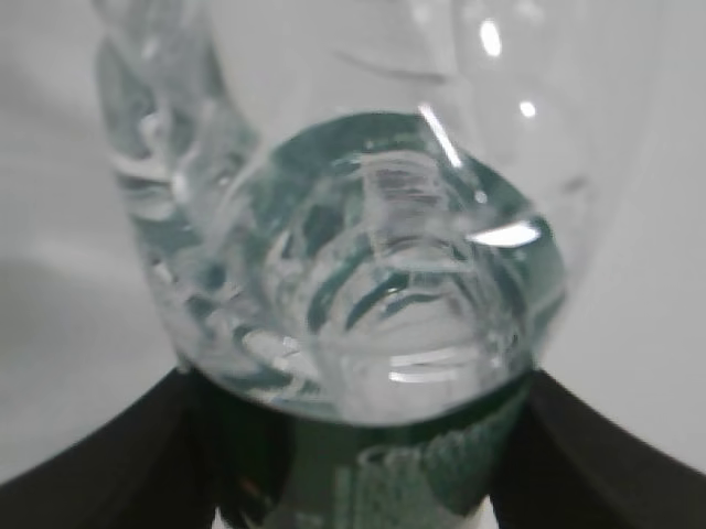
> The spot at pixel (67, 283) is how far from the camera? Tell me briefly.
The depth of the spot at pixel (67, 283) is 15.8 cm.
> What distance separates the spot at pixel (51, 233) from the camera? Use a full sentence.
The range from the camera to the spot at pixel (51, 233) is 15.6 cm.
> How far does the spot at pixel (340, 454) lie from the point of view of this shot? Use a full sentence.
Relative to the camera, the spot at pixel (340, 454) sits at a depth of 6.2 cm.
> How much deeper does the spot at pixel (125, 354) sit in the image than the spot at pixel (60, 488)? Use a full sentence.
The distance from the camera to the spot at pixel (125, 354) exceeds that to the spot at pixel (60, 488) by 10.5 cm.
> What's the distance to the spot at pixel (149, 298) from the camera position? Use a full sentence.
The spot at pixel (149, 298) appears at a camera distance of 18.0 cm.
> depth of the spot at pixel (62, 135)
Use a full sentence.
The camera depth at the spot at pixel (62, 135) is 16.3 cm.
